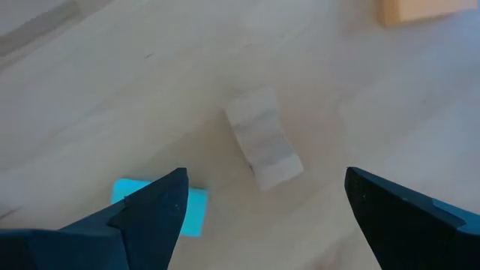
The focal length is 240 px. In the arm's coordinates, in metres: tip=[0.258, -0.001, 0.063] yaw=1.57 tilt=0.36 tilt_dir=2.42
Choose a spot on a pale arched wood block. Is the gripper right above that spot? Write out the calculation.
Pale arched wood block: at (264, 146)
Going straight down, the gripper lands at: (234, 156)
Error right in the picture ≈ 0.023 m
Error up in the picture ≈ 0.007 m
Picture right, in the arm's axes = (cos(yaw), sin(yaw)) = (cos(1.57), sin(1.57)) = (0.001, 1.000)
Picture up, in the arm's axes = (-sin(yaw), cos(yaw)) = (-1.000, 0.001)
Move = error right * picture right + error up * picture up = 0.023 * (0.001, 1.000) + 0.007 * (-1.000, 0.001) = (-0.007, 0.023) m
Target = tip + move = (0.258, -0.001) + (-0.007, 0.023) = (0.251, 0.022) m
Length of the move = sqrt((-0.007)^2 + 0.023^2) = 0.024 m
Lined up (within 0.02 m)? 0.024 >= 0.02, so no
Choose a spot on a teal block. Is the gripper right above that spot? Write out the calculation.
Teal block: at (195, 213)
Going straight down, the gripper lands at: (234, 156)
Error right in the picture ≈ -0.028 m
Error up in the picture ≈ -0.037 m
Picture right, in the arm's axes = (cos(yaw), sin(yaw)) = (cos(1.57), sin(1.57)) = (0.001, 1.000)
Picture up, in the arm's axes = (-sin(yaw), cos(yaw)) = (-1.000, 0.001)
Move = error right * picture right + error up * picture up = -0.028 * (0.001, 1.000) + (-0.037) * (-1.000, 0.001) = (0.037, -0.028) m
Target = tip + move = (0.258, -0.001) + (0.037, -0.028) = (0.295, -0.029) m
Length of the move = sqrt(0.037^2 + (-0.028)^2) = 0.046 m
Lined up (within 0.02 m)? 0.046 >= 0.02, so no
